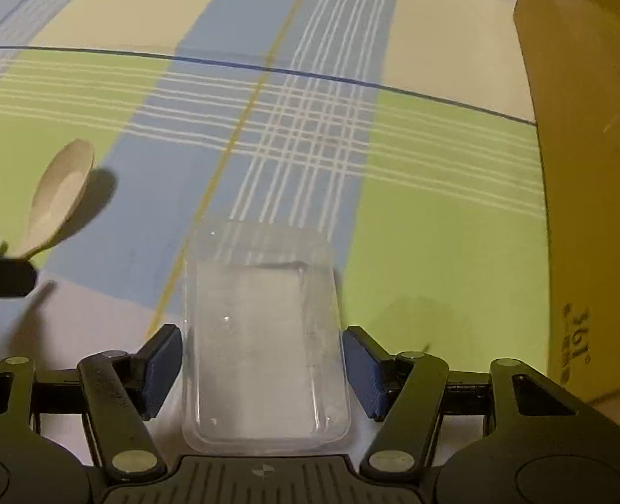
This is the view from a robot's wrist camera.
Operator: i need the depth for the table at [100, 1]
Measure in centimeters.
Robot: About 31.7 cm from the camera.
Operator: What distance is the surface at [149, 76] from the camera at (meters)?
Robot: Looks like 0.268 m.
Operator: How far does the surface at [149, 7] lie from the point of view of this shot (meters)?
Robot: That's 0.309 m.
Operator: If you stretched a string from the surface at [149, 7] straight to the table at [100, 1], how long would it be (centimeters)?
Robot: That's roughly 5.9 cm.
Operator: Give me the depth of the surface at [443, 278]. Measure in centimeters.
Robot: I'd say 20.7 cm.
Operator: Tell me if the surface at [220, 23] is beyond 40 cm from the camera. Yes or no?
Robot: No.
